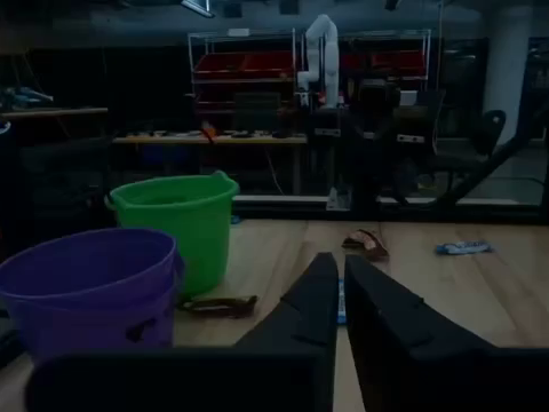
is point (474, 207) closer than 200 cm to the camera
yes
camera-to-point (301, 267) minus camera-to-point (15, 301)?
My estimate is 29.0 cm.
For point (420, 32) and point (225, 307), which is farther from the camera?
Point (420, 32) is the more distant one.
How far away from the viewer does point (224, 84) sit?
About 413.9 cm.
Distance, point (285, 234) to point (225, 307)?
It's about 27.3 cm.
So how far away from us is point (285, 234) in this picture?
Point (285, 234) sits about 70.2 cm away.
